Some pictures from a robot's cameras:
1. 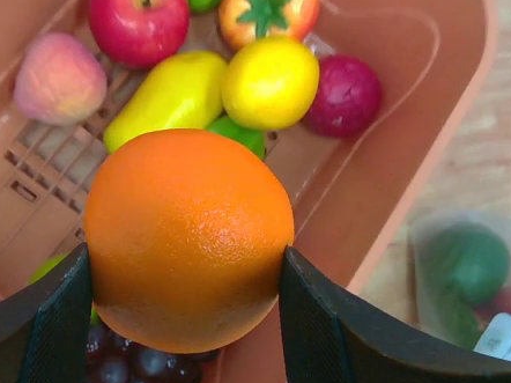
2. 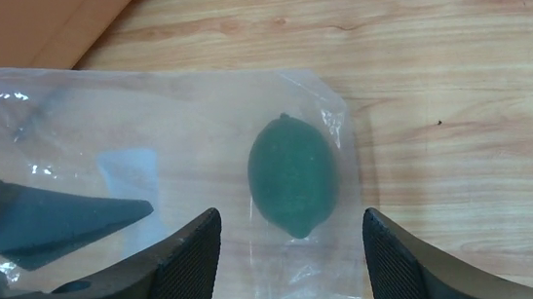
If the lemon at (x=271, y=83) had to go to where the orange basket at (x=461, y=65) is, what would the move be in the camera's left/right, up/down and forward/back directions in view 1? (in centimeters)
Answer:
11.9cm to the right, 0.7cm up and 2.1cm back
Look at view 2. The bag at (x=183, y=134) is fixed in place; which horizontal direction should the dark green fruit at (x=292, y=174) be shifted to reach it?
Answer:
Left
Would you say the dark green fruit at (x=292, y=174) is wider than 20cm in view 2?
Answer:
No
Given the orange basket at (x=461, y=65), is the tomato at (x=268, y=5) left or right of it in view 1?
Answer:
Left
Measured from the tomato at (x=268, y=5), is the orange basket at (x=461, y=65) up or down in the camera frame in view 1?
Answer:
Down
